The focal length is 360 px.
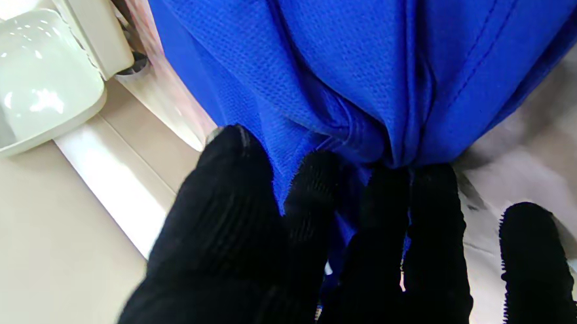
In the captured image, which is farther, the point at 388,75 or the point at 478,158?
the point at 478,158

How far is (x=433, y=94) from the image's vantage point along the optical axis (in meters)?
0.101

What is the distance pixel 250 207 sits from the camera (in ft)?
0.230

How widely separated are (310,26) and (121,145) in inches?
21.34

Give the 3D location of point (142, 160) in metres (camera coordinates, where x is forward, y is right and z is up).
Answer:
(0.571, -0.220, 0.003)

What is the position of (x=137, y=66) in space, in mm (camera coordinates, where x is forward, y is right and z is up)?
(555, -223, 143)

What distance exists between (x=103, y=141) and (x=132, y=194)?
0.352 feet

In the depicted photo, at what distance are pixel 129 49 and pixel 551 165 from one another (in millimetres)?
571

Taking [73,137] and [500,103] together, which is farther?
[73,137]

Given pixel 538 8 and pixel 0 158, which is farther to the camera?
pixel 0 158

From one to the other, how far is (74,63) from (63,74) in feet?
0.078

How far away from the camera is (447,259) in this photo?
109 millimetres

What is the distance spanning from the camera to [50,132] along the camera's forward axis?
1.803 ft

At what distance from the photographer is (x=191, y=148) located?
600mm

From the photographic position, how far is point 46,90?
60.7cm

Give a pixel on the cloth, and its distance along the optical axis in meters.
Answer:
(362,11), 0.094 meters

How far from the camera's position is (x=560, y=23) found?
0.071 meters

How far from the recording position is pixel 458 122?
0.331 feet
